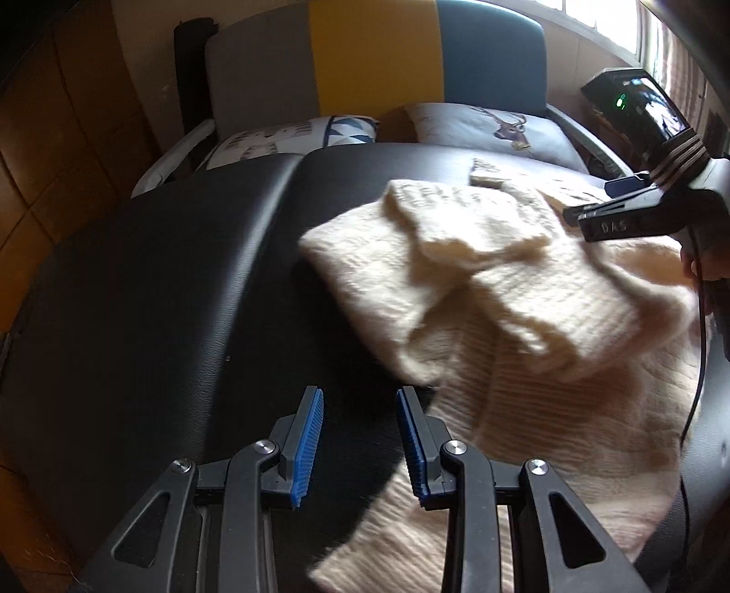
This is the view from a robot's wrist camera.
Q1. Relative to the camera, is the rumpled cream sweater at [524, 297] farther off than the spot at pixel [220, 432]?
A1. Nope

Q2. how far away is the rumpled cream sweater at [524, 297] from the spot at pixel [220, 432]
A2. 19.7 centimeters

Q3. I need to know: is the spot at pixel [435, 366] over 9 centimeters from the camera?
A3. Yep

